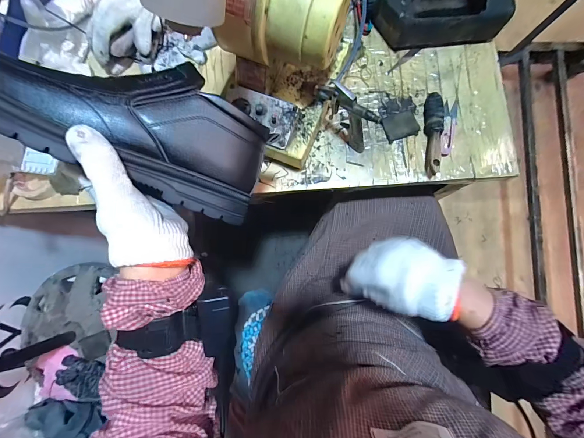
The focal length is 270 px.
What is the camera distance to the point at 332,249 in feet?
1.623

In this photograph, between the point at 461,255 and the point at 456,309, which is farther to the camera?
the point at 461,255

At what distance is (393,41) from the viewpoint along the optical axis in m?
0.472

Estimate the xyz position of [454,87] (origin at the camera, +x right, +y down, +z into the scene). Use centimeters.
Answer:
(28.8, -23.3, 47.3)

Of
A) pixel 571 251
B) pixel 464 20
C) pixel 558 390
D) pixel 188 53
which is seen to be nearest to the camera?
pixel 558 390

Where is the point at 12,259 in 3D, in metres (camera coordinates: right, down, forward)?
(-0.635, 0.091, 0.607)

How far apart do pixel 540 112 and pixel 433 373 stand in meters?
1.164

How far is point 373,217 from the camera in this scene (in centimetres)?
50.5

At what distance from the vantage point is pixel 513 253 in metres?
0.942

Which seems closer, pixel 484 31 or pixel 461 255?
pixel 484 31

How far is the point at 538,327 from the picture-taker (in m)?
0.254

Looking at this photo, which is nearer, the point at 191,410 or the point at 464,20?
the point at 191,410

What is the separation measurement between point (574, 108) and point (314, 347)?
1.301m

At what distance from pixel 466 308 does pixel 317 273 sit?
0.243 metres

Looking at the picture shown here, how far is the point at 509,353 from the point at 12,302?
0.911 metres

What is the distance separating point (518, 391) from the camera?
0.289m

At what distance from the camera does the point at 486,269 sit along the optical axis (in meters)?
0.956

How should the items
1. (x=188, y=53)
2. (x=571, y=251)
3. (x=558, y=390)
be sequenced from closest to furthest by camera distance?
(x=558, y=390), (x=188, y=53), (x=571, y=251)

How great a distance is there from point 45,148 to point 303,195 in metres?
0.692

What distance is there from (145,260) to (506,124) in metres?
0.586

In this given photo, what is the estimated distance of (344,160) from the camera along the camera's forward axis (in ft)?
1.532

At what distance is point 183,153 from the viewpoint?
0.872ft

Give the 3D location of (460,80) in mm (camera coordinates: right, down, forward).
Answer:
(299, -245, 472)
